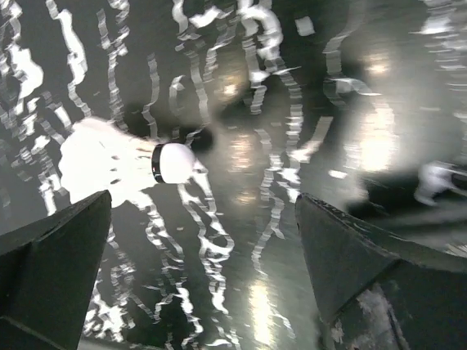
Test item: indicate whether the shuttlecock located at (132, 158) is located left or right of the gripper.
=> Left
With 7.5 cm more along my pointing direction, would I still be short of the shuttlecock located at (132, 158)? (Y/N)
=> N
